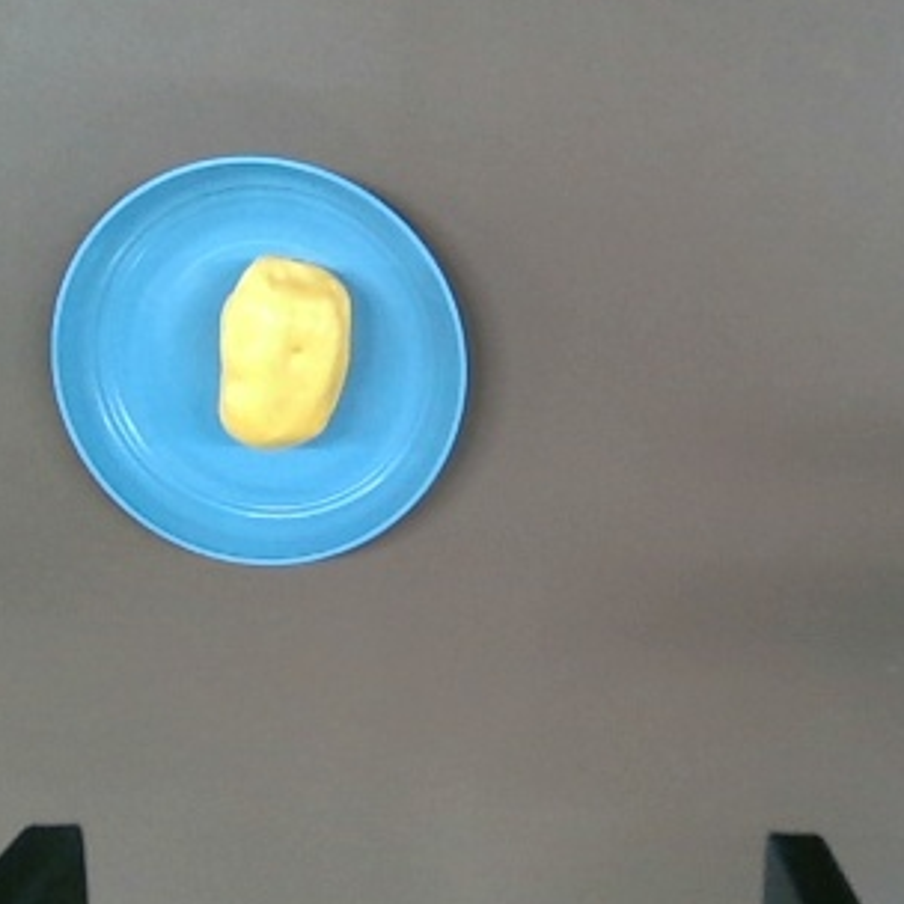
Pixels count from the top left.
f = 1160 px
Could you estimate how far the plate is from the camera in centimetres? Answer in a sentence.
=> Measured from the camera, the plate is 56.8 cm away.
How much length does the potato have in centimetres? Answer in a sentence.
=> The span of the potato along its longest direction is 8.5 cm.
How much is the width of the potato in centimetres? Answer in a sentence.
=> Side to side, the width of the potato is about 5.8 cm.
